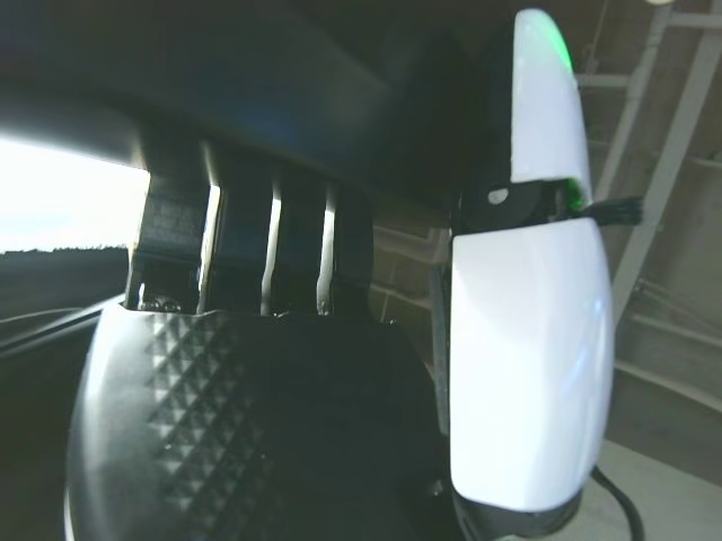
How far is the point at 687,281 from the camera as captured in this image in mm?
1935

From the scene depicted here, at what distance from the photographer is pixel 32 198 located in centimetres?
37.0

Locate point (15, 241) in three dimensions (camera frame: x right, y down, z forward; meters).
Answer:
(-0.374, -0.058, 0.379)

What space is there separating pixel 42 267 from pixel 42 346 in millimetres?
92

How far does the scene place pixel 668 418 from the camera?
83.78 inches

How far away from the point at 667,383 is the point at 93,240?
8.690 feet

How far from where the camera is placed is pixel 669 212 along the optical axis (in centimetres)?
186.7

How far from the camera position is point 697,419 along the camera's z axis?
2.056m

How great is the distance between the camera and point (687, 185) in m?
1.796

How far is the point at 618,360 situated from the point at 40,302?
8.473 feet

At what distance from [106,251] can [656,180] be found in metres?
2.230

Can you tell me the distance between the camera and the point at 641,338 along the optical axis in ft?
6.939

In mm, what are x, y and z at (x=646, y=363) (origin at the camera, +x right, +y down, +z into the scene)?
(1587, 383, 2139)

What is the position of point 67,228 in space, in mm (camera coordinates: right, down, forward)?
(-341, -77, 409)

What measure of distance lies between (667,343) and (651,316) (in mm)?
184

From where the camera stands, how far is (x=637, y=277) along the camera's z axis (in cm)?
194.9

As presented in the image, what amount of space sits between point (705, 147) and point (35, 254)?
242.0 centimetres

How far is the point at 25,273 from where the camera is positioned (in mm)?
400
